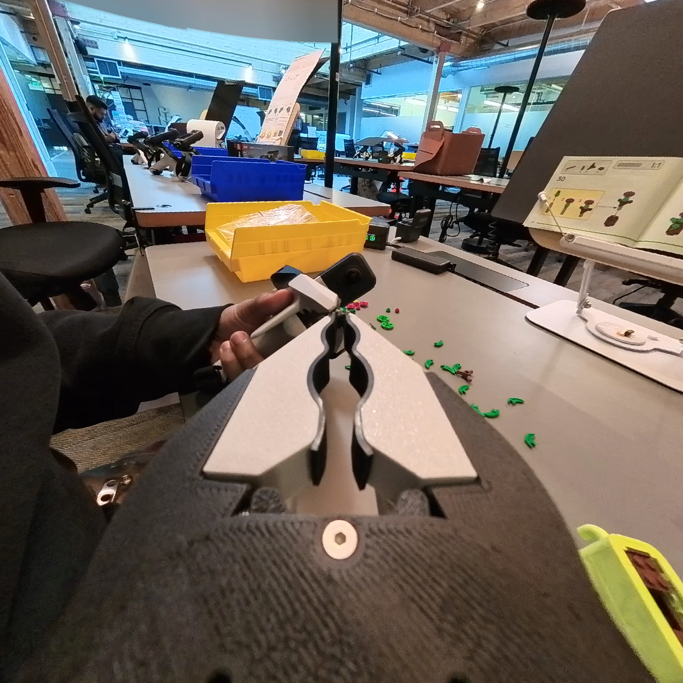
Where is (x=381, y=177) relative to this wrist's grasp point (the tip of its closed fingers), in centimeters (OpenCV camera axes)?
(35.1, -142.7, 236.3)

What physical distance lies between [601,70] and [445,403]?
0.600 m

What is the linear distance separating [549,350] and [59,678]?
507 millimetres

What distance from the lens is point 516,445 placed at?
0.893 ft

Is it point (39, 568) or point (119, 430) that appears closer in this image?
point (39, 568)

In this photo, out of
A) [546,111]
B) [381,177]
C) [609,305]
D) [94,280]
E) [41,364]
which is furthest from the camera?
[546,111]

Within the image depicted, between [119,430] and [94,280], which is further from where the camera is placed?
[94,280]

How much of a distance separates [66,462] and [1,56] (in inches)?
254.75

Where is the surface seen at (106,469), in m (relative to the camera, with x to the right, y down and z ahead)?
(-0.228, 0.124, 0.278)

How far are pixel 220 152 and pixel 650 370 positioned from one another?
5.071 feet

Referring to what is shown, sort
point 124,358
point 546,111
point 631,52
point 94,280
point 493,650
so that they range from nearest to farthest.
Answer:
point 493,650 < point 124,358 < point 631,52 < point 94,280 < point 546,111

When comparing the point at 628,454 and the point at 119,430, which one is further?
the point at 119,430

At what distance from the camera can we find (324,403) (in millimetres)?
298

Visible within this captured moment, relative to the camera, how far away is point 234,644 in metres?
0.039

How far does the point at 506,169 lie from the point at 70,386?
144.17 inches

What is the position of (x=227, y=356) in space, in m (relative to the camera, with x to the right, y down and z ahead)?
(-0.092, 0.012, 0.230)

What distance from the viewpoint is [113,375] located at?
0.274 m

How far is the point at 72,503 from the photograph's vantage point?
18.7 centimetres

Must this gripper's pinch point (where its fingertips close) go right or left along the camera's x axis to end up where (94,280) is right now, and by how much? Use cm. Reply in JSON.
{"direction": "left", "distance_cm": 132.8}

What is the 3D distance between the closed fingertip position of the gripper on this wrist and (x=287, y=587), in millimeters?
121

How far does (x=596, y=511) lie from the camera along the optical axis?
0.738 feet

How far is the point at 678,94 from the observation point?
13.33 inches

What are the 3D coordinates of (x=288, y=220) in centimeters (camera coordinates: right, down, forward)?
(-11.4, -26.1, 61.7)

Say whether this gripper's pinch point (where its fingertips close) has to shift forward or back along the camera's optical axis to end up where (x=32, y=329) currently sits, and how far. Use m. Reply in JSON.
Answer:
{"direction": "forward", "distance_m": 0.034}

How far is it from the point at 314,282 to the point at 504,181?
247.9 cm

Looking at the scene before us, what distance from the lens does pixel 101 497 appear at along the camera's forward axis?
0.233 metres

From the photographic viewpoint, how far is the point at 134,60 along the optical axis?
15.710 feet
